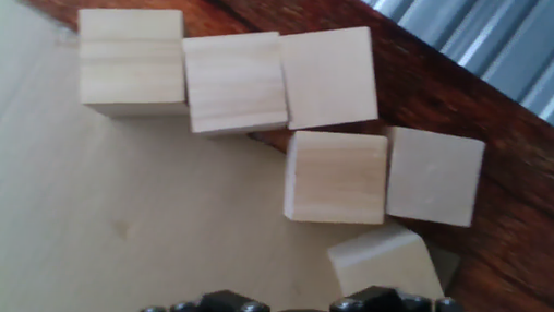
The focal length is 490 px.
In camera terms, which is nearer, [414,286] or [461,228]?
[414,286]

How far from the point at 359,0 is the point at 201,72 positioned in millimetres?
143

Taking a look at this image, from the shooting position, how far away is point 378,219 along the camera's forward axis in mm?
320

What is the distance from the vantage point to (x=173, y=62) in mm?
309

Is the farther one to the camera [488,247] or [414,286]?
[488,247]

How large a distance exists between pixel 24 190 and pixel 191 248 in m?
0.124

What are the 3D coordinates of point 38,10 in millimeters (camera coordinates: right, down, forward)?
(-169, -103, 364)

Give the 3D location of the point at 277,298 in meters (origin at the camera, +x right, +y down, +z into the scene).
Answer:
(0.001, 0.109, 0.378)

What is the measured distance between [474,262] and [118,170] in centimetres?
28.6

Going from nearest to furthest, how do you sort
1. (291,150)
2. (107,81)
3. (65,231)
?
(107,81) → (291,150) → (65,231)

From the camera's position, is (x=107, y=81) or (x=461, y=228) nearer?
(x=107, y=81)

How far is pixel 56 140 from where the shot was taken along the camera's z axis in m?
0.365

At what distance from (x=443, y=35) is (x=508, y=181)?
129 millimetres

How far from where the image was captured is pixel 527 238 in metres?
0.391

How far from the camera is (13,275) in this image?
370 millimetres

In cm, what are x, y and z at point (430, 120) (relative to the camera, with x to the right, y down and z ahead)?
(12.1, -2.8, 38.2)

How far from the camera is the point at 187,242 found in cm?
37.3

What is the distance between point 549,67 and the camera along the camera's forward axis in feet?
1.260

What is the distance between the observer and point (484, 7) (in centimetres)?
37.9

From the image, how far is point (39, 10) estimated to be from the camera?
0.364 m

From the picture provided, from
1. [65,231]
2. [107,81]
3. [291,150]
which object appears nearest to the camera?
[107,81]

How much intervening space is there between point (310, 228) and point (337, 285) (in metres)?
0.050

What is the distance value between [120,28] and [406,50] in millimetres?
207
